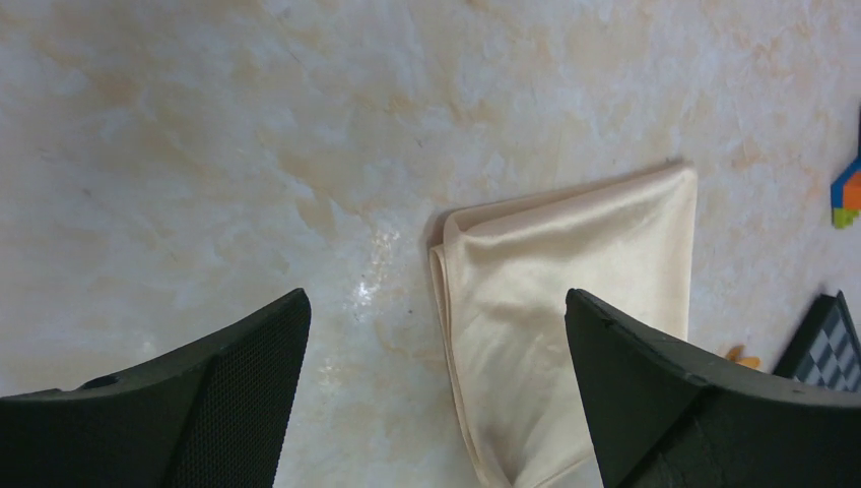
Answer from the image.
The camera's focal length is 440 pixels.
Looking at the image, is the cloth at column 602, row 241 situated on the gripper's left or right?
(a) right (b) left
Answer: (a)
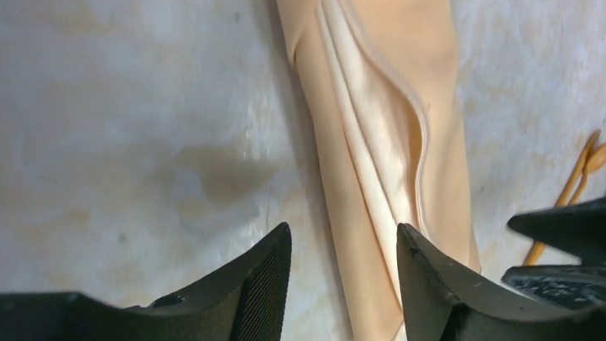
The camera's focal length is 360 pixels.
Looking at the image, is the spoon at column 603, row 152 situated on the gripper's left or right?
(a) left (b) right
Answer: (b)
